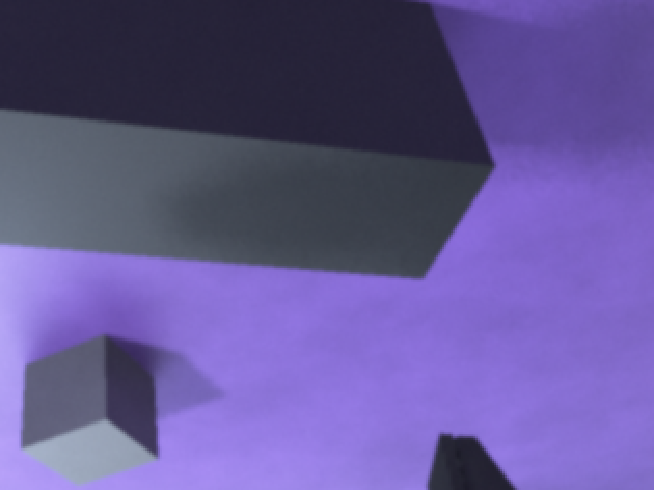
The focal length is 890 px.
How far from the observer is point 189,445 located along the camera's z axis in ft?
1.336

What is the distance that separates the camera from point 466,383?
40.1 centimetres

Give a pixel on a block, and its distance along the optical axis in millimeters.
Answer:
(202, 115), 186 millimeters

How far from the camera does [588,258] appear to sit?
345 millimetres

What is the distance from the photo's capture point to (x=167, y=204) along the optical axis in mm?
196

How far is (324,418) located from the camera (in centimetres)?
40.7

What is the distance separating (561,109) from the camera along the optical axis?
285 millimetres

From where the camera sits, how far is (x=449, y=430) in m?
0.433

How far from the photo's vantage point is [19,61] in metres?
0.180
